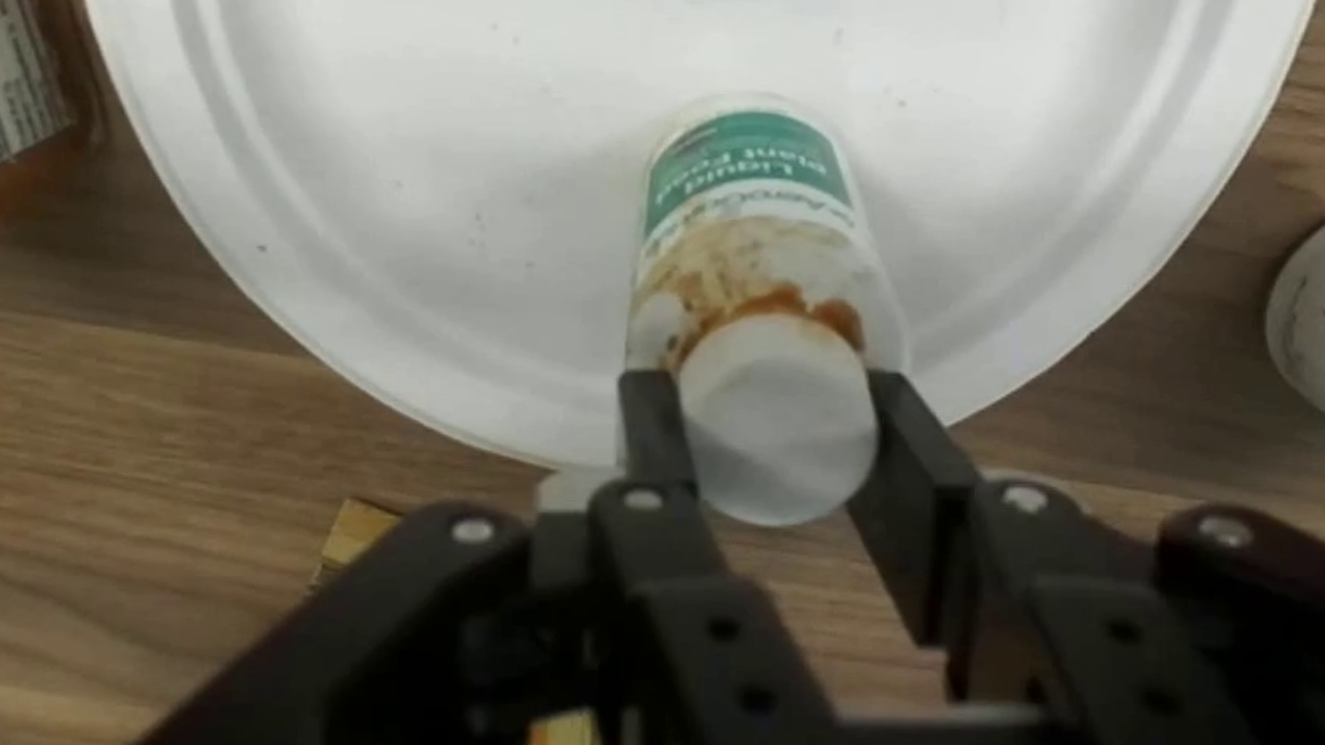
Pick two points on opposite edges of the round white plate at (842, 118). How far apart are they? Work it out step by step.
Actual size ≈ 21.3 cm
Edge pixels: (131, 118), (1265, 118)
Size in the image = 1265 - 131 = 1134 px
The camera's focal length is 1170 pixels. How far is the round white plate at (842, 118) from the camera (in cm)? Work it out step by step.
Depth = focal length × actual size / size in the image = 1170 × 21.3 / 1134 = 22.0 cm
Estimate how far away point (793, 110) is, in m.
0.229
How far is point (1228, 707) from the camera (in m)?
0.089
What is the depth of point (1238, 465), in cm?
25.8
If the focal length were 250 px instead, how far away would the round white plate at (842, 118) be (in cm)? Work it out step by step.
Depth = focal length × actual size / size in the image = 250 × 21.3 / 1134 = 4.7 cm
